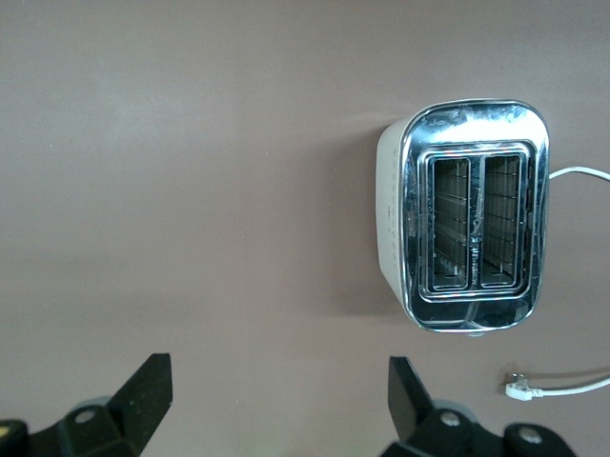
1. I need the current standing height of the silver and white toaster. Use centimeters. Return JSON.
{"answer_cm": 18.1}
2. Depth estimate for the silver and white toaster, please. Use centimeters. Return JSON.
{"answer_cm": 40.0}
